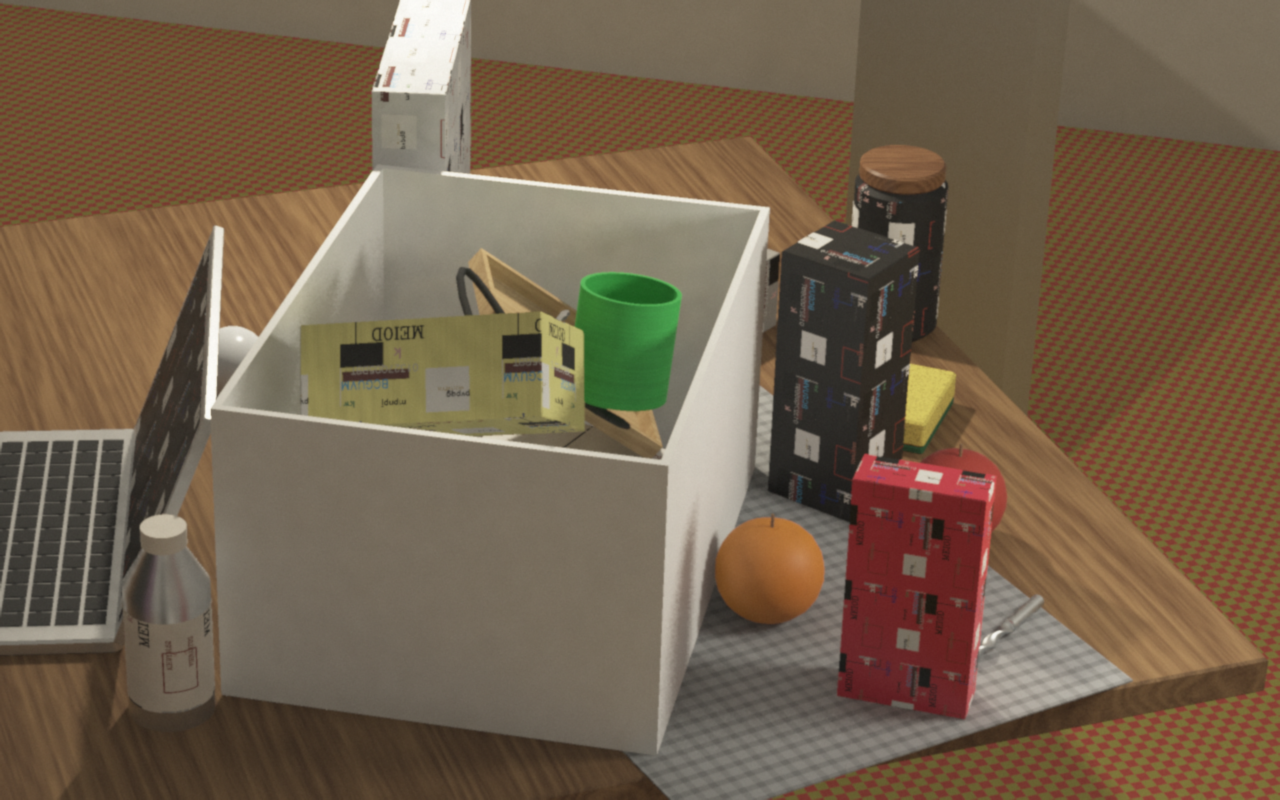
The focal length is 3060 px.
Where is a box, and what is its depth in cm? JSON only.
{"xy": [915, 585], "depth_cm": 203.4}
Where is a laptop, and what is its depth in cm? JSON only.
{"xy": [103, 492], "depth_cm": 228.1}
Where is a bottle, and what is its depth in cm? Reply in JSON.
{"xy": [168, 631], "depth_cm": 199.5}
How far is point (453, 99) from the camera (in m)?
2.383
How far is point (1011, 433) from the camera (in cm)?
243.3
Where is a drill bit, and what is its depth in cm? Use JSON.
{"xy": [1012, 623], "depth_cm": 216.6}
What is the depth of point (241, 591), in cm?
202.8
